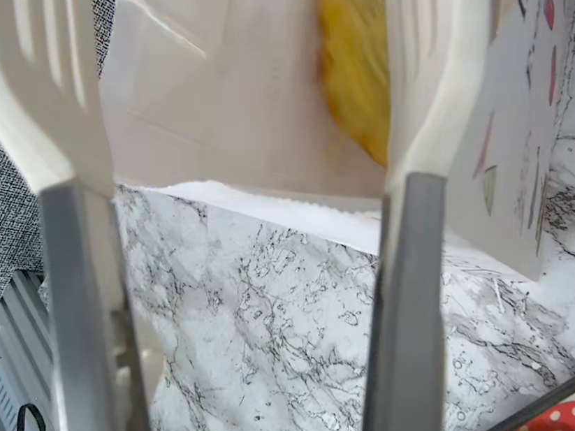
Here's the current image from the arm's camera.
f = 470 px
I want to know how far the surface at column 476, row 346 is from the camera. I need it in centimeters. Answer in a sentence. The range from the camera to the surface at column 476, row 346 is 33.8 centimeters.
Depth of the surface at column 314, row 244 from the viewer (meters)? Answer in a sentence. From the viewpoint of this photo, the surface at column 314, row 244 is 0.412 meters away.
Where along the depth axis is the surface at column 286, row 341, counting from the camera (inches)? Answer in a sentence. From the lens, the surface at column 286, row 341 is about 16.3 inches away.
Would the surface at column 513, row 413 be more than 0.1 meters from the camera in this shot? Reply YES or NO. YES
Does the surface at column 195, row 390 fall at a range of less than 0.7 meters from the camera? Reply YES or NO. YES
